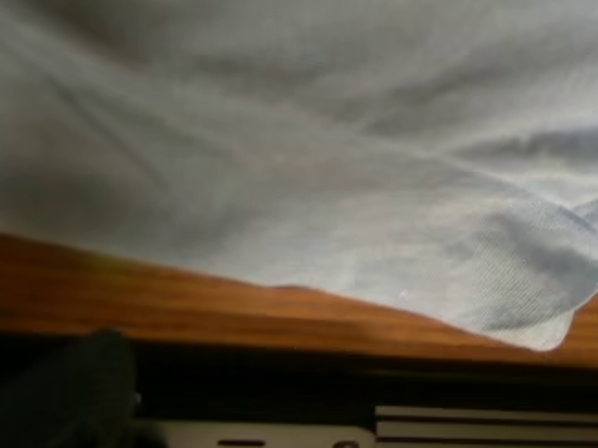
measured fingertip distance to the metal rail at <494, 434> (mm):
170
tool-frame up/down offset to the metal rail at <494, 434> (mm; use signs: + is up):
-135
